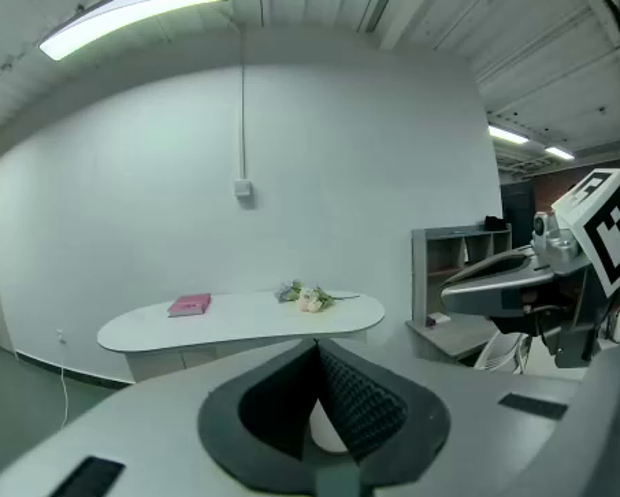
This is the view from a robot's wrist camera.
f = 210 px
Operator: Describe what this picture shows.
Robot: A wide-angle view past a dark gripper shows a white table with rounded ends against a plain wall, with a pink object and some flowers on it, and a grey desk and robotic equipment to the right.
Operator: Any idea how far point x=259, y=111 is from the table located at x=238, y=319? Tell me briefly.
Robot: Around 113.2 cm.
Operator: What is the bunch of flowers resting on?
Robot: The white table with rounded ends
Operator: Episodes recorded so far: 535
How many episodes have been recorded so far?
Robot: 535 episodes
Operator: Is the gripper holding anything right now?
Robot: No, the gripper doesn't appear to be holding anything.
